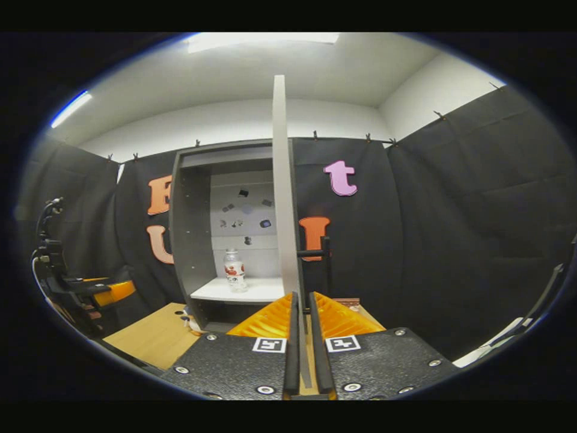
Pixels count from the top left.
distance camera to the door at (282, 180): 18 cm
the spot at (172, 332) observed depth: 66 cm
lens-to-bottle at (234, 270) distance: 61 cm
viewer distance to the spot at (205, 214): 81 cm
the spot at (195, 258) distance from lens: 67 cm
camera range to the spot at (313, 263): 103 cm
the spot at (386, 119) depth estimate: 186 cm
